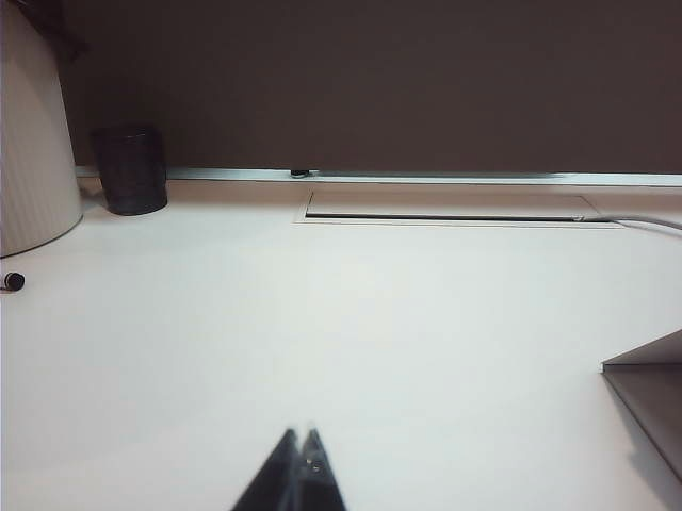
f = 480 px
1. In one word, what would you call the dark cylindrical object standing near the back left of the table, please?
Cup
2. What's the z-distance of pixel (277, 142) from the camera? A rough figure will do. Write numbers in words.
Sixty-seven centimetres.
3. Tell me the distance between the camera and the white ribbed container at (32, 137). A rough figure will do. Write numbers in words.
Forty-eight centimetres.
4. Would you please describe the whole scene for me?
The view looks across a mostly empty pale table towards a dark brown panel at the back. A light ribbed container and a dark cylindrical object stand on the left, while part of a grey, angular object shows at the right edge. Two dark, pointed gripper tips are visible at the bottom, and a thin cable lies near the back right.
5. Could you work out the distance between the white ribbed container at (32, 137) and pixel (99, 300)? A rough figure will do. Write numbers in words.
Nineteen centimetres.
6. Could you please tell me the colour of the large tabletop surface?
The tabletop is white, with a slightly warm tint towards the back.
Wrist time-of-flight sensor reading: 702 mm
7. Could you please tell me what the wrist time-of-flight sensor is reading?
It reads 702 mm.
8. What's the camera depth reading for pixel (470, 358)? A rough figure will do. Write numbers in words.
Thirty-six centimetres.
